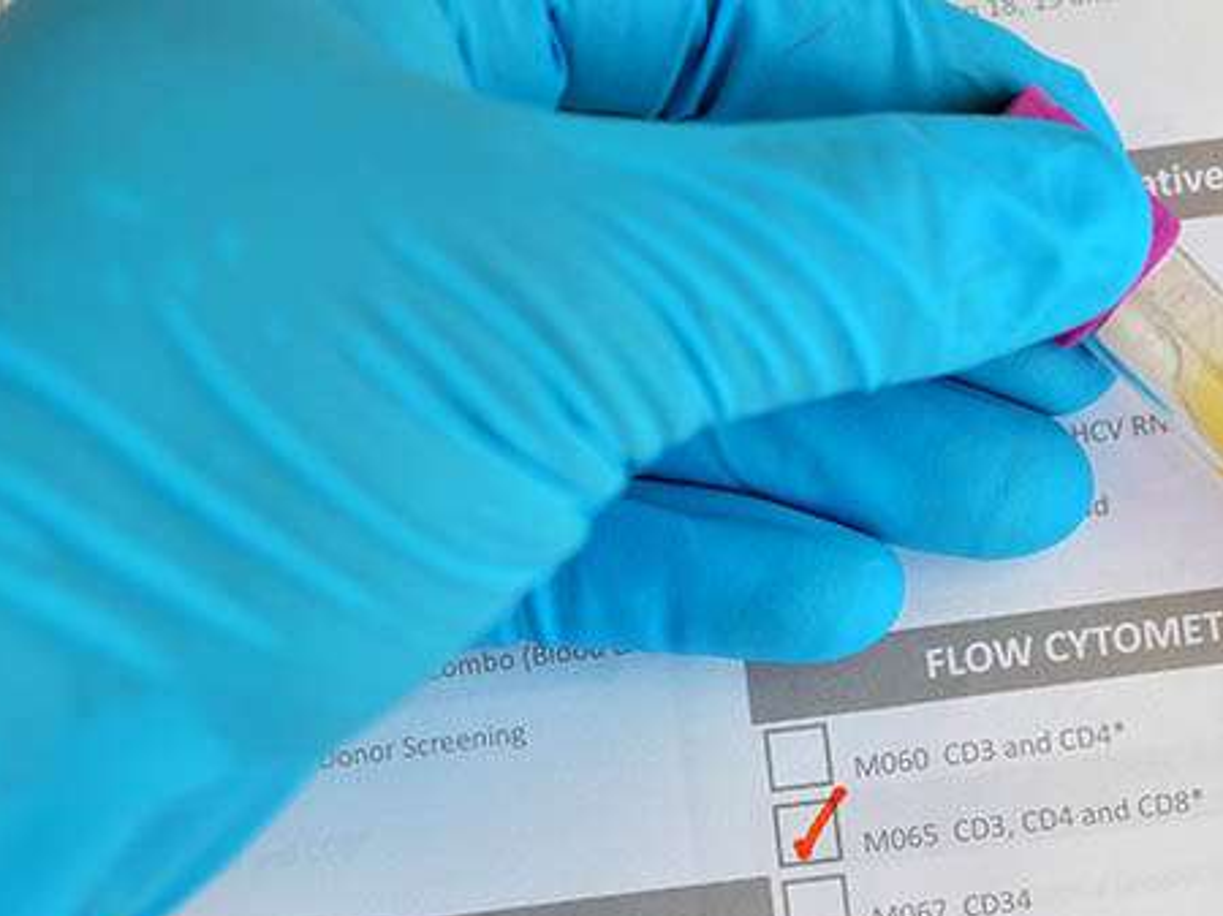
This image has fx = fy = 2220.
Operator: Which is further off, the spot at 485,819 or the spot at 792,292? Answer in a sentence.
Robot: Out of the spot at 485,819 and the spot at 792,292, the one further from the camera is the spot at 485,819.
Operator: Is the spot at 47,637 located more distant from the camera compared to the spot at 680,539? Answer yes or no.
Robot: no
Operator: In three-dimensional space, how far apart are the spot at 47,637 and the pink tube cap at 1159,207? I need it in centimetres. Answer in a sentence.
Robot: The distance of the spot at 47,637 from the pink tube cap at 1159,207 is about 9.9 cm.
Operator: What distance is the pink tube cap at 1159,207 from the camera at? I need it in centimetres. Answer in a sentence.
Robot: The camera sees the pink tube cap at 1159,207 at a depth of 19.2 cm.
